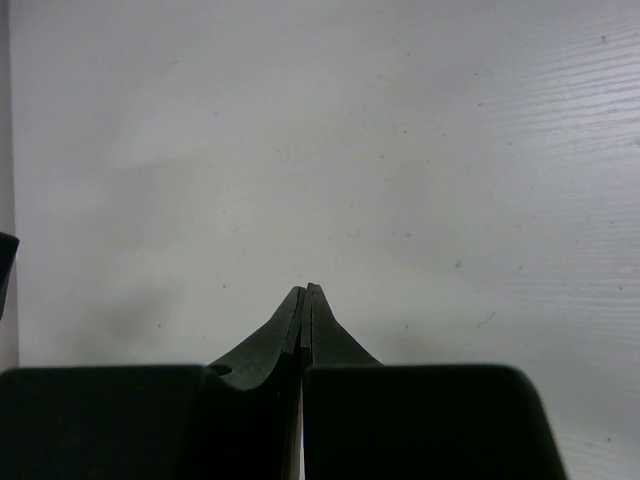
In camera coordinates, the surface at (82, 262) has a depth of 47.3 cm.
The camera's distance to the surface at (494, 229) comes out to 21.4 cm.
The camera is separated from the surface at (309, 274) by 28.5 cm.
